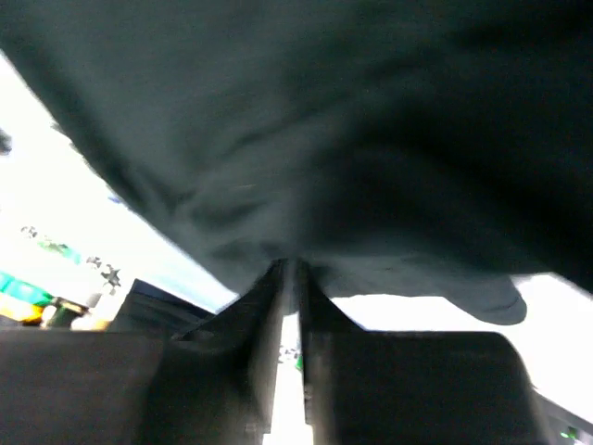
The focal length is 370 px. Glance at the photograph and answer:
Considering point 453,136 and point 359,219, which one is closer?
point 453,136

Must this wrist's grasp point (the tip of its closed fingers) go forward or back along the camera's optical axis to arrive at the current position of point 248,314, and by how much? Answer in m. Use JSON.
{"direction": "back", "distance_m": 0.059}

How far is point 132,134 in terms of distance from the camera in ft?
0.590

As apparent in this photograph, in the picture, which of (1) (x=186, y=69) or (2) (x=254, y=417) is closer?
(2) (x=254, y=417)

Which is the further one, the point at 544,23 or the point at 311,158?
the point at 311,158

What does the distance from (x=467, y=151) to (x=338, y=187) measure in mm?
50

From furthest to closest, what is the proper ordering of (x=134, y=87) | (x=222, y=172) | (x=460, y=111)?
(x=222, y=172) → (x=134, y=87) → (x=460, y=111)

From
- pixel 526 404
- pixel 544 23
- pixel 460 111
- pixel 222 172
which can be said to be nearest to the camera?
pixel 526 404

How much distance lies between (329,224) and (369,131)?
0.200 feet

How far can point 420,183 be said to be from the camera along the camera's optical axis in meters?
0.118

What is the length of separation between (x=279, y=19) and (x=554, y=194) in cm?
8.8

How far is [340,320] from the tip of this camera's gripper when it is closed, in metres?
0.067

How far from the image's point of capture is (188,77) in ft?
0.407

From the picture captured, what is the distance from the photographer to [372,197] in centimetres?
13.5

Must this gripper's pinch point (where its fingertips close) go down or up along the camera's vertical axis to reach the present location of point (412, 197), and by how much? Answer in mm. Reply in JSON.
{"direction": "up", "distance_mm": 26}

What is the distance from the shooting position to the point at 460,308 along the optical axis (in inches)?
8.04

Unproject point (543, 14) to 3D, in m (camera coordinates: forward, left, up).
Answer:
(0.068, -0.045, 0.039)

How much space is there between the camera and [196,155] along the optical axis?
0.555 ft

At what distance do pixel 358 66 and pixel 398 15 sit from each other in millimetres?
18

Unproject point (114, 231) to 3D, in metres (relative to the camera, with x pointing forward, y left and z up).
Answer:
(0.408, 0.214, -0.012)

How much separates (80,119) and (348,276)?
17.2 cm

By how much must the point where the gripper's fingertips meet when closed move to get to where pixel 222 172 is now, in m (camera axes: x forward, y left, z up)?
(0.022, 0.033, 0.041)

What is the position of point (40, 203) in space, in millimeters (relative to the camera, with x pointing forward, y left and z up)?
(445, 326, 21)

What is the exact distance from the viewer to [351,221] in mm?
153

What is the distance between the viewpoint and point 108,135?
19.2cm

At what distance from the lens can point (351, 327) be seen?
0.263 ft

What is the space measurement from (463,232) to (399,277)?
70mm
